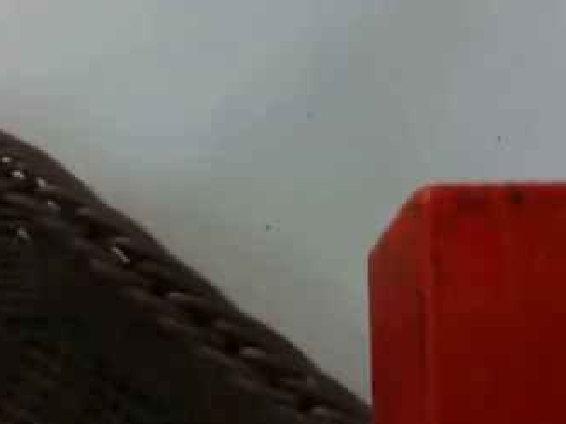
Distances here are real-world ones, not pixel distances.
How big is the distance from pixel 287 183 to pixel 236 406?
3.24 inches

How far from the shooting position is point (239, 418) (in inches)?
11.26

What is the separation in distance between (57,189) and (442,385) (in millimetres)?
177

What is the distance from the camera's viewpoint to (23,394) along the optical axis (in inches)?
11.94

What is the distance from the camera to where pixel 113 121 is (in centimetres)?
33.1

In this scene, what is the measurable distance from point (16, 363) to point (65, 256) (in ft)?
0.166

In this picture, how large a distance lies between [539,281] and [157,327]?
0.571ft

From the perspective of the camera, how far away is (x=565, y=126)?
34.6 cm

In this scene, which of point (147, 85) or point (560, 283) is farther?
point (147, 85)

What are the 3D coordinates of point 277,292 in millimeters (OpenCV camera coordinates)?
(-2, 25, 326)

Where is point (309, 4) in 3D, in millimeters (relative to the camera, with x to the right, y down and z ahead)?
(8, -68, 345)

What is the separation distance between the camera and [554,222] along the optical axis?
11.0 centimetres

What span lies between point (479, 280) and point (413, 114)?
9.35 inches

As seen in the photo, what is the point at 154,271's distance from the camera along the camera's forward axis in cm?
26.2

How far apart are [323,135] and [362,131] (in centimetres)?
1.3

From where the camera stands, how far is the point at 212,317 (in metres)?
0.262

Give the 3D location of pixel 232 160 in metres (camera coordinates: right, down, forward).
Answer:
(-0.016, -0.016, 0.332)

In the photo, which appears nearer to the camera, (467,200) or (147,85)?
(467,200)

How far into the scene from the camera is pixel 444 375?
0.346 ft

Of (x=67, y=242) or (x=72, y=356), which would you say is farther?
(x=72, y=356)

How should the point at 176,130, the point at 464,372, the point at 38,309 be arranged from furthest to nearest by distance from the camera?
the point at 176,130, the point at 38,309, the point at 464,372

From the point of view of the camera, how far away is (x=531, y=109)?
1.134 feet

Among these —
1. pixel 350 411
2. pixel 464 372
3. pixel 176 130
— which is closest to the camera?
pixel 464 372
